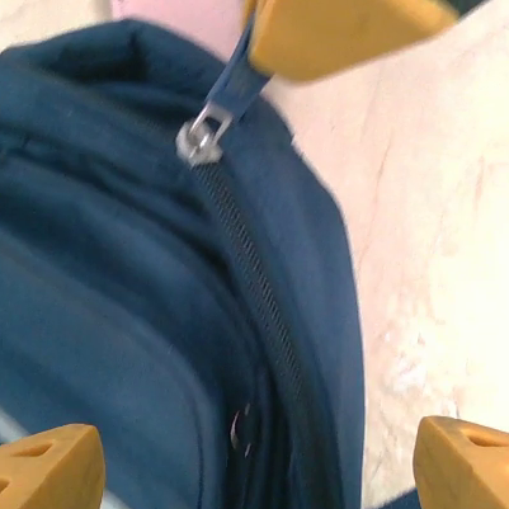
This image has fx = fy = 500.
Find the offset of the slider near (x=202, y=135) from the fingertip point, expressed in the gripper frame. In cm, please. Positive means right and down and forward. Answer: (-1.3, -4.5, +5.8)
